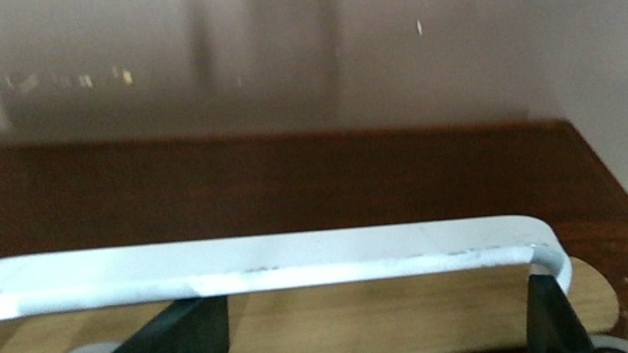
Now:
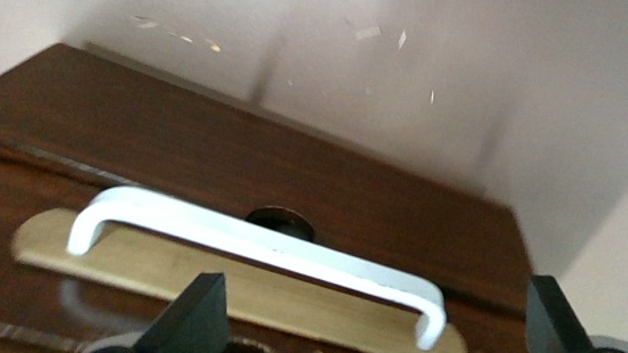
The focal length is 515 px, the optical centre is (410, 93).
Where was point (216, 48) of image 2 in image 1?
[127, 78]
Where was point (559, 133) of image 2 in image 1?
[594, 7]
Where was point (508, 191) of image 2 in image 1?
[555, 101]
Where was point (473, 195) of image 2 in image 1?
[516, 122]
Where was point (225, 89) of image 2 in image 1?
[166, 122]
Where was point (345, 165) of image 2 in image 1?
[347, 153]
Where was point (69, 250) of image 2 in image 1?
out of view
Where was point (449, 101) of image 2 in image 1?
[443, 23]
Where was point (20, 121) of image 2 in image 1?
out of view
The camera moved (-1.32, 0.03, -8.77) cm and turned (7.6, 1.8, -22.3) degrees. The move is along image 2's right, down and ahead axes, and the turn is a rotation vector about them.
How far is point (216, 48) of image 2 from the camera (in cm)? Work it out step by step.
Match in image 1: (127, 78)
Lens distortion: small
Without the rotation = (127, 78) rotated by (-7.6, -1.8, 22.3) degrees = (123, 34)
Parallax in x = 123 − 216 = -93 px
Pixels from centre = 123 − 410 = -287 px
Depth = (focal length × move right − pixels from centre × move ahead) ÷ parallax = (515 × (-1.32) − (-287) × (-8.77)) ÷ (-93) = (-679.8 − 2516.99) ÷ (-93) = -3196.79 ÷ (-93) = 34.4 cm
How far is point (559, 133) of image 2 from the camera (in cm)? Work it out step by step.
Match in image 1: (594, 7)
Lens distortion: small
Without the rotation = (594, 7) rotated by (-7.6, -1.8, 22.3) degrees = (581, 147)
Parallax in x = 581 − 559 = 22 px
Pixels from centre = 581 − 410 = 171 px
Depth = (focal length × move right − pixels from centre × move ahead) ÷ parallax = (515 × (-1.32) − 171 × (-8.77)) ÷ 22 = (-679.8 − (-1499.67)) ÷ 22 = 819.87 ÷ 22 = 37.3 cm
